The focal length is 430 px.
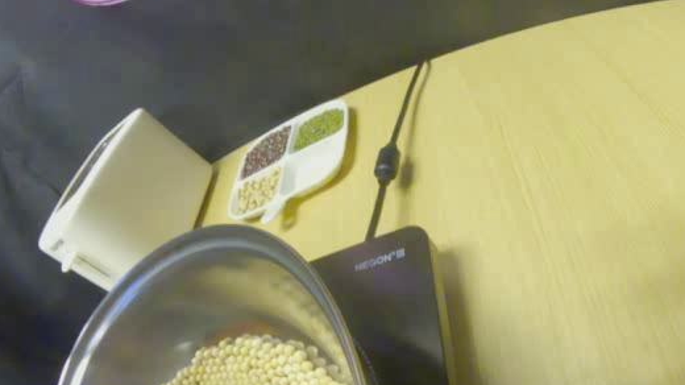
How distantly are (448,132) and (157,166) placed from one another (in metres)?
0.36

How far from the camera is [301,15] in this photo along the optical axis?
456mm

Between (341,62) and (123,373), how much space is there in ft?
1.45

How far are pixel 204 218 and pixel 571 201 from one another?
437 mm

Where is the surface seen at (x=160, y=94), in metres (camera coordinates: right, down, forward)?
(-0.253, -0.160, 0.530)

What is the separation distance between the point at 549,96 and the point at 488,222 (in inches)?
6.45

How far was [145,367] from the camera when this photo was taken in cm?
25.0

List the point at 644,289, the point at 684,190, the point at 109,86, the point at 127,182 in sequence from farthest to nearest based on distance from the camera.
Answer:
the point at 109,86 → the point at 127,182 → the point at 684,190 → the point at 644,289

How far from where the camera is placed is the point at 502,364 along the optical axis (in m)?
0.21

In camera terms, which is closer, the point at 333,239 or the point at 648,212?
the point at 648,212

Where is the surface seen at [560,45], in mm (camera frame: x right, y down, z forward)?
(225, -198, 401)

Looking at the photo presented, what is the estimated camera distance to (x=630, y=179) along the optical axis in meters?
0.24

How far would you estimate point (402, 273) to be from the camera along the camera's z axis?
23.1cm

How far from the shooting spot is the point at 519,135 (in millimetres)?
335

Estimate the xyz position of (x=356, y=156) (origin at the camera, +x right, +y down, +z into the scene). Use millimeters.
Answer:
(13, -43, 437)

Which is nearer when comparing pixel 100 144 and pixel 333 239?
pixel 333 239

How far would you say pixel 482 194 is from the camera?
0.31 m

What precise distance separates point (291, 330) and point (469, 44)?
0.44 meters

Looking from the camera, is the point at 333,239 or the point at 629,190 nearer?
the point at 629,190

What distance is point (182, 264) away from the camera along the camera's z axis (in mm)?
232

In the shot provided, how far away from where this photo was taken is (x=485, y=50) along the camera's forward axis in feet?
1.52

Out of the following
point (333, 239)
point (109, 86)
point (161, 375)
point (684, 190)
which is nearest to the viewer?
point (684, 190)

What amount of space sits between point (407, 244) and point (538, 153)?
0.492ft
